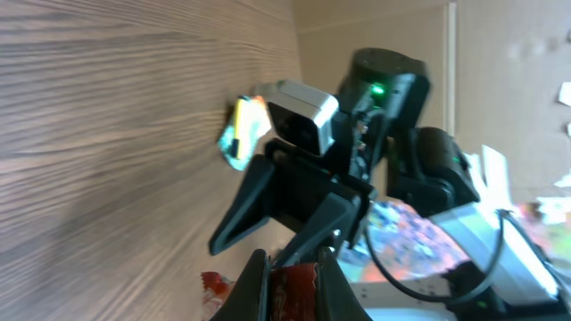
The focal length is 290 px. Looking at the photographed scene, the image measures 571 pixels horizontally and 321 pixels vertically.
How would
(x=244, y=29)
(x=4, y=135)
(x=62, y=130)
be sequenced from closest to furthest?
(x=4, y=135) < (x=62, y=130) < (x=244, y=29)

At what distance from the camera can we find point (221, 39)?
1.746 ft

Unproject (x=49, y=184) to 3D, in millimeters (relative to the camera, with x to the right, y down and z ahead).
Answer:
(-212, 21, 256)

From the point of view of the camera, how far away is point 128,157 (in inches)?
13.19

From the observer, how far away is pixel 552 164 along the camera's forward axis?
90.1 centimetres

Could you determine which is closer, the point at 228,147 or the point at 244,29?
the point at 228,147

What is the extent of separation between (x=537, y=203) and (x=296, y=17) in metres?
1.002

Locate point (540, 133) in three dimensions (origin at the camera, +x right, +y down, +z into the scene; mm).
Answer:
(777, -86, 879)

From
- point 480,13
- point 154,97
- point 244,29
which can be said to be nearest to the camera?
point 154,97

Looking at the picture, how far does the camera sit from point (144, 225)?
0.349 m

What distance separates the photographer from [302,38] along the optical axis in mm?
947

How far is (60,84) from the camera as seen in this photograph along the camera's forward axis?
27.0cm

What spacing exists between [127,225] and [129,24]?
23.9cm

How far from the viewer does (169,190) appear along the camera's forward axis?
0.390 metres

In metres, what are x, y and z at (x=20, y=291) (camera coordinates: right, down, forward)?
(-0.216, 0.106, 0.233)

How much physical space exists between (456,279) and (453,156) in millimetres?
244

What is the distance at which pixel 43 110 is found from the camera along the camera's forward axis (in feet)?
0.839

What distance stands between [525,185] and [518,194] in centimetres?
3.8

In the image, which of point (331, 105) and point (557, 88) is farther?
point (557, 88)

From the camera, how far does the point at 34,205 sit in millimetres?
245

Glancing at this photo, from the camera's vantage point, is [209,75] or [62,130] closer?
[62,130]

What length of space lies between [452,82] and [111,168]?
3.081 feet

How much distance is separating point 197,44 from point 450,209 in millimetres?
428
